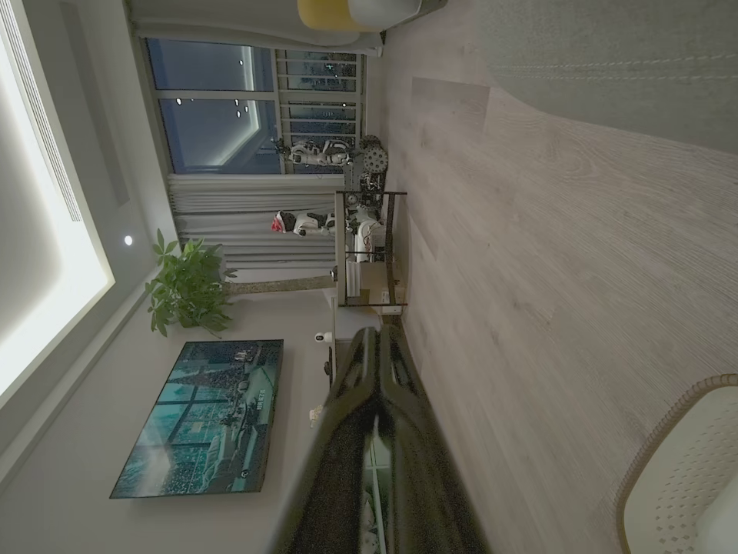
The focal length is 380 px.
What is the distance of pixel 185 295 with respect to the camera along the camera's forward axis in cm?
350.1

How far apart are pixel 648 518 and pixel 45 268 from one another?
3794mm

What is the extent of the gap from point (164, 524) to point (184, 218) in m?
2.923

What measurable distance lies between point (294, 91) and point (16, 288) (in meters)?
2.751

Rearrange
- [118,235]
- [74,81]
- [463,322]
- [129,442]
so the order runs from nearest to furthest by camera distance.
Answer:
[463,322], [129,442], [74,81], [118,235]

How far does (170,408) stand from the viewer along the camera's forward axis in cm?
266.0

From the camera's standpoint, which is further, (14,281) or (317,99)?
(317,99)

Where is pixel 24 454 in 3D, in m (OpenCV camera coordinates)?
(-2.172, 1.117, 2.360)

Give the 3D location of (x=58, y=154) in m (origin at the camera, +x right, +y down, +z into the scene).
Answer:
(-2.366, -0.933, 2.876)

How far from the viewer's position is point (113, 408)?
270.7 cm

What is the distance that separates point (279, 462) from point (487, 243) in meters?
1.819

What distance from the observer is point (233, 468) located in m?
2.227

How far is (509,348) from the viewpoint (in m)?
1.078

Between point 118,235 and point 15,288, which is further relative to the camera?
point 118,235

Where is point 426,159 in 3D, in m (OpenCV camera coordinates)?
(0.288, -0.591, 1.925)

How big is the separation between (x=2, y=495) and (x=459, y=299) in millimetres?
2862

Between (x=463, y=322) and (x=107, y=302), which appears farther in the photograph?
(x=107, y=302)

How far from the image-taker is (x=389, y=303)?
247.5 cm

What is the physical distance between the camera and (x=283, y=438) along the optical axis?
92.81 inches

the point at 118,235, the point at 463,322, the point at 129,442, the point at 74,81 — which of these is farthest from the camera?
the point at 118,235

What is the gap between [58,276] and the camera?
10.041 ft

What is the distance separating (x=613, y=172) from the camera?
641 millimetres

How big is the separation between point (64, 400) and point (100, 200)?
70.20 inches
